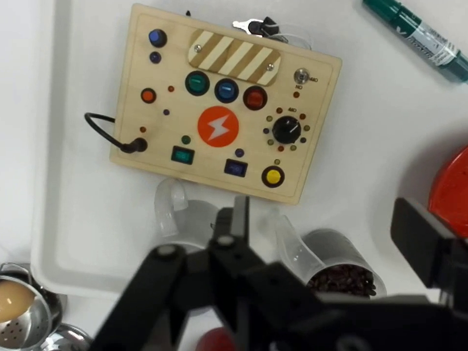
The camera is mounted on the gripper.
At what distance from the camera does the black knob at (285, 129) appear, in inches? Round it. 13 in
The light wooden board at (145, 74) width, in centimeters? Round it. 19 cm
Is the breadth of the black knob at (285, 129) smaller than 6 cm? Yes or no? yes
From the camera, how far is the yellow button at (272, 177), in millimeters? 354 mm
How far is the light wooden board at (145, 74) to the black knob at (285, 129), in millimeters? 139 mm
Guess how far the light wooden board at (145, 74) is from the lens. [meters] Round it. 0.33 m
